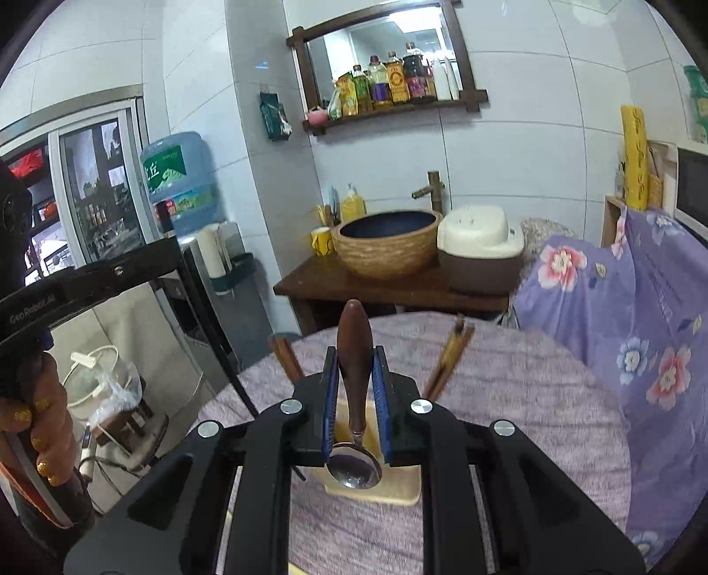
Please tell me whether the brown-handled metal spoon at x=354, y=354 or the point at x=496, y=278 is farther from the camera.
The point at x=496, y=278 is deeper.
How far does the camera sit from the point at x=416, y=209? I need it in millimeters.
1008 mm, roughly.
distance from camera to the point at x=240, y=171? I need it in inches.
Around 34.2 in.
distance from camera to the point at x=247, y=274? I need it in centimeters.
Estimated at 95.7 cm.
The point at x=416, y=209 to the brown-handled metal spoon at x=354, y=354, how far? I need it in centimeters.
About 98.1 cm, straight-line.
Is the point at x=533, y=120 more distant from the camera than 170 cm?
No.
